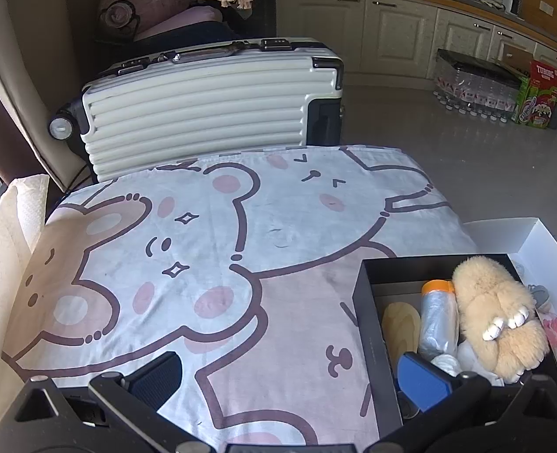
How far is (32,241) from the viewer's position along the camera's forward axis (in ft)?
1.543

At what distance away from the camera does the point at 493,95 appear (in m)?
1.159

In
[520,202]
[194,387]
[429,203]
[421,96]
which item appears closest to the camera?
[194,387]

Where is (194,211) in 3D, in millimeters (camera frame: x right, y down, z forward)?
(-130, -26, 500)

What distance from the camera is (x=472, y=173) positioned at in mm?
896

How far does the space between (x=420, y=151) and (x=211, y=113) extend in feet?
2.336

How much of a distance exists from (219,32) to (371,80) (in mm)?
946

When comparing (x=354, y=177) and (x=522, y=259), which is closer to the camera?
(x=354, y=177)

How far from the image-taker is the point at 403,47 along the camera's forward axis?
1260 millimetres

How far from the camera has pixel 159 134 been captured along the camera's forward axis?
0.551 m

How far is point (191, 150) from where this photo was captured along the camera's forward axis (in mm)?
588

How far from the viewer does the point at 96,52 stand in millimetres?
651

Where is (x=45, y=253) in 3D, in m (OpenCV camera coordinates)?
(-0.403, 0.030, 0.461)

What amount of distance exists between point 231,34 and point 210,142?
0.304m

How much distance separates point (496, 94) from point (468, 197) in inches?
30.72

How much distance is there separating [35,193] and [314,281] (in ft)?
1.561

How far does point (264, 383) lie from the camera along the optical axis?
11.92 inches

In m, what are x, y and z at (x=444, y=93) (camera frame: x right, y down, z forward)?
(0.736, -0.635, 1.267)

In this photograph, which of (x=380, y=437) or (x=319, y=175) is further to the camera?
(x=319, y=175)

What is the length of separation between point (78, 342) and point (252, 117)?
17.84 inches

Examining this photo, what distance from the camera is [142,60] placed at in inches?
21.55

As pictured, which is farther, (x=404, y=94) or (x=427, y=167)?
(x=404, y=94)

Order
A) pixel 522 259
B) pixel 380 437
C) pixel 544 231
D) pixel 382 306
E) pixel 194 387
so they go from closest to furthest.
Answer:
pixel 380 437, pixel 194 387, pixel 382 306, pixel 544 231, pixel 522 259
